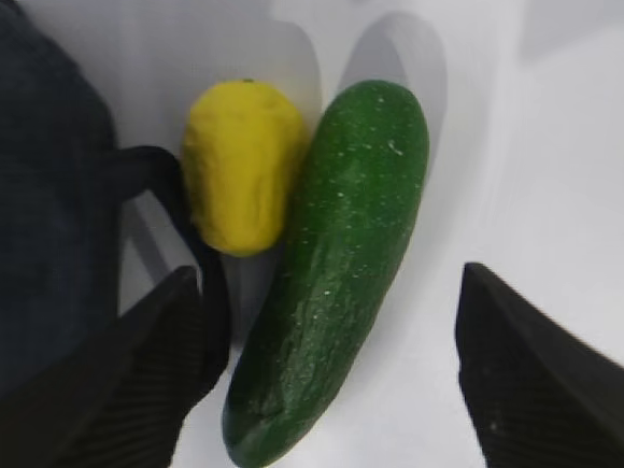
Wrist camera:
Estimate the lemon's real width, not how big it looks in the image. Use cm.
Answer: 4.6 cm
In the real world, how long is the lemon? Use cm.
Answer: 6.6 cm
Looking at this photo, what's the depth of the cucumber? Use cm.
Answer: 17.9 cm
